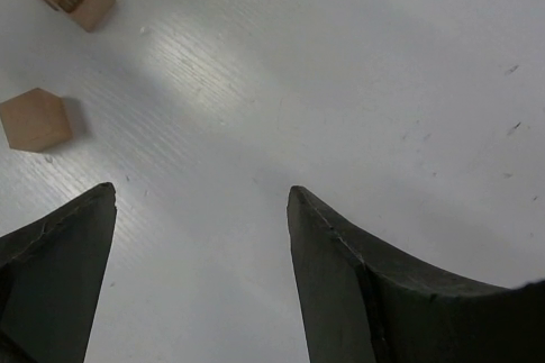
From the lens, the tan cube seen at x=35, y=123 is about 0.270 meters away.
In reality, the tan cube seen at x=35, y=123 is 0.037 meters wide.
